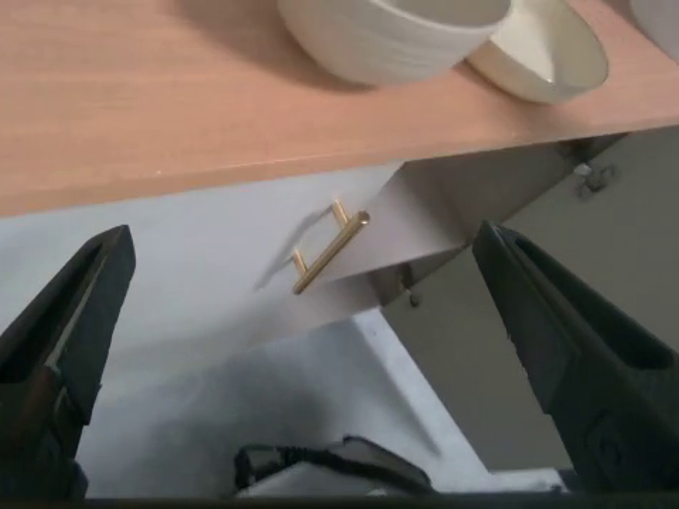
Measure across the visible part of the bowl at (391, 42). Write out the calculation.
Real size ≈ 10.4 cm
Edges: (299, 42), (483, 42)
Size in the image = 483 - 299 = 184 px
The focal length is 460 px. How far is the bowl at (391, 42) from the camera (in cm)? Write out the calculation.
Depth = focal length * real size / size in the image = 460 * 10.4 / 184 = 26.0 cm
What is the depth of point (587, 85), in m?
0.36
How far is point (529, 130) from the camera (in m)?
0.35
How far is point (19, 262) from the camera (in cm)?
24.8
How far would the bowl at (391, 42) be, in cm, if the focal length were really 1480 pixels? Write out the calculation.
Depth = focal length * real size / size in the image = 1480 * 10.4 / 184 = 83.7 cm
